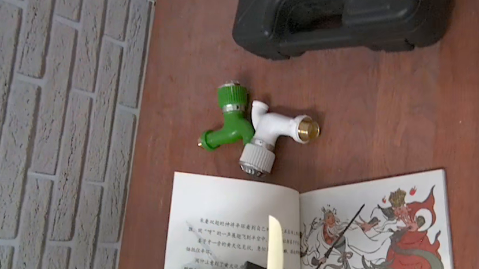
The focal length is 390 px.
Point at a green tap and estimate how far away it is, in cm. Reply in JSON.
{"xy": [237, 130], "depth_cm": 49.4}
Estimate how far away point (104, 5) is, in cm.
79.8
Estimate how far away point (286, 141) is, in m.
0.460
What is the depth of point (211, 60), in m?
0.605
